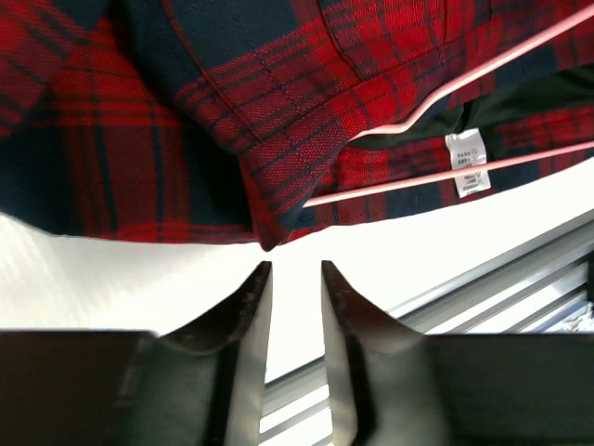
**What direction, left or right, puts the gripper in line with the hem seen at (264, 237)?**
left

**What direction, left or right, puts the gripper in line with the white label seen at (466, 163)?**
right

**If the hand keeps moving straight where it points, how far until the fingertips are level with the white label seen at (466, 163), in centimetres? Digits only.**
9.9

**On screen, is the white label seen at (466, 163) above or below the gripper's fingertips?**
above

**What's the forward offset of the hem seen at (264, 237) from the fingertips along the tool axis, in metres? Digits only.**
0.023

